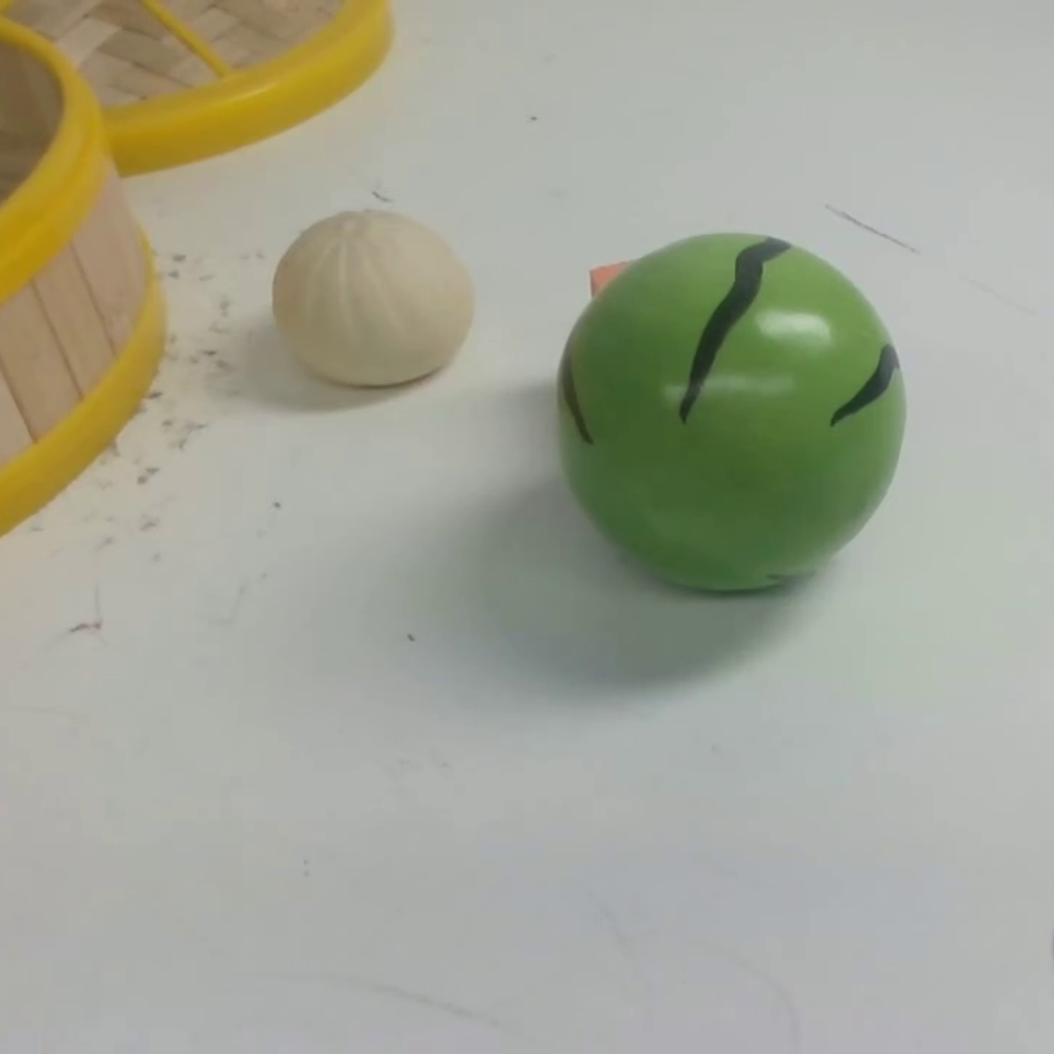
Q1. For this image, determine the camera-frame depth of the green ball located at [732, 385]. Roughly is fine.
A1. About 26 cm

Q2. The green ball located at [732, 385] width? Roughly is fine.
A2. About 7 cm

